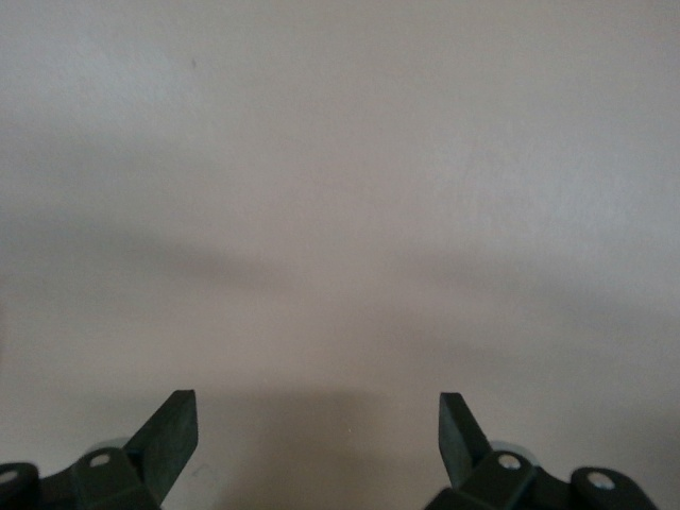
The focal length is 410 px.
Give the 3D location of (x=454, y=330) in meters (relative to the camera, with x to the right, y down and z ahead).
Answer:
(0.104, 0.067, 0.387)

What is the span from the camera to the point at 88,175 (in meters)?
0.351

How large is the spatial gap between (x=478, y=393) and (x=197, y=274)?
0.291m

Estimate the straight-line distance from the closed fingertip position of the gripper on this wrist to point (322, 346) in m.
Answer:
0.224

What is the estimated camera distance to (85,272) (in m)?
0.367

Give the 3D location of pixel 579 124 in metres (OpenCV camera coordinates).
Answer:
(0.203, -0.116, 0.350)

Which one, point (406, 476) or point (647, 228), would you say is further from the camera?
point (406, 476)

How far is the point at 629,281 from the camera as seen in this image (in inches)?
15.00

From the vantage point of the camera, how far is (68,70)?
1.093 ft

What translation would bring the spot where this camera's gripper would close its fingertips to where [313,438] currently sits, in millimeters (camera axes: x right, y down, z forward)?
(-19, 115, 243)

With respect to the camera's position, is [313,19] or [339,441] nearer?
[313,19]

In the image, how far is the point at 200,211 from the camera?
0.359m

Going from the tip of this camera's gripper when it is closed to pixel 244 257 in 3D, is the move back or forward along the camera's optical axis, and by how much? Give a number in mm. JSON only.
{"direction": "forward", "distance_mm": 204}

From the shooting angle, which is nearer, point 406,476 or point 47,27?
point 47,27

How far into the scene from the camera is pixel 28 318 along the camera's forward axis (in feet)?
1.229

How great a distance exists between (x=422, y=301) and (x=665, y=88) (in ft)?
0.896

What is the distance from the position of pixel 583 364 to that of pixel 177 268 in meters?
0.395

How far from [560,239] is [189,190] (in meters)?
0.333

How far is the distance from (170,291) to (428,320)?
0.782ft

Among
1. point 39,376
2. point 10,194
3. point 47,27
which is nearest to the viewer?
point 47,27

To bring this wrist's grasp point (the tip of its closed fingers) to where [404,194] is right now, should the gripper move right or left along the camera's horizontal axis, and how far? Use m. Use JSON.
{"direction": "right", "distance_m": 0.063}

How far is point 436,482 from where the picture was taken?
0.422m

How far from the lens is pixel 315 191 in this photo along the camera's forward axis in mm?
358

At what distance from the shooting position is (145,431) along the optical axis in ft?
0.392

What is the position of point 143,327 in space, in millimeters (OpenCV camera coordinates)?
(-184, 63, 379)

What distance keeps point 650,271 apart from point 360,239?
0.272 m

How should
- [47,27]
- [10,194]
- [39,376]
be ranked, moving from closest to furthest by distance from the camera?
[47,27] < [10,194] < [39,376]
